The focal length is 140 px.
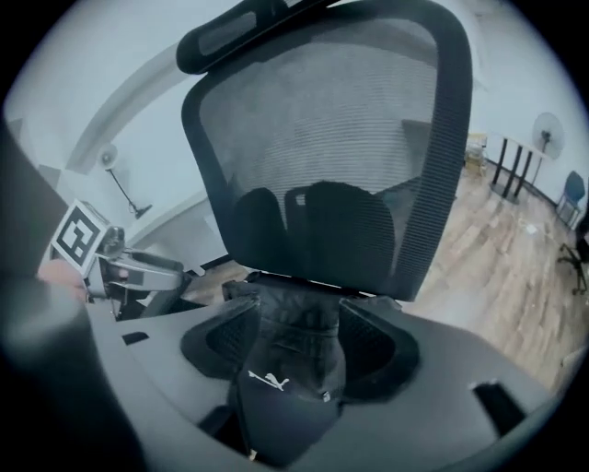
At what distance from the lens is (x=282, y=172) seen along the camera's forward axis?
8.12 inches

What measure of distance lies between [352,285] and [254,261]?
23.1cm

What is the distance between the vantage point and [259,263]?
0.331 metres

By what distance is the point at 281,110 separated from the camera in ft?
0.537

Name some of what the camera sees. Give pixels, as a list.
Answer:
- bag [286,393]

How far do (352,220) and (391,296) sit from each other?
0.581ft

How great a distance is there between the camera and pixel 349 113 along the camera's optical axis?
13.2 centimetres

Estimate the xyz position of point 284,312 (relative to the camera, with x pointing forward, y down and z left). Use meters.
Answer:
(0.315, 0.192, 0.028)

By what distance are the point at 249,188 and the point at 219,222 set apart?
0.453 ft

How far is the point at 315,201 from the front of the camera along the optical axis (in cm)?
20.4

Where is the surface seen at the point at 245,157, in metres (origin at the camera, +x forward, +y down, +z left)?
(0.223, -0.140, 0.092)

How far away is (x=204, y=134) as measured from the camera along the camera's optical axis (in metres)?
0.239

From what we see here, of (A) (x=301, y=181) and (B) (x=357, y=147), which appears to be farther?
(A) (x=301, y=181)

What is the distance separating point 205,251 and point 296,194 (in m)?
1.130

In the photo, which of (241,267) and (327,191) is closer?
(327,191)

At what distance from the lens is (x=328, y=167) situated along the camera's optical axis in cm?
17.5

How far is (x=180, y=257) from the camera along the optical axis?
0.994m

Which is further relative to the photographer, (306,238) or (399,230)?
(306,238)
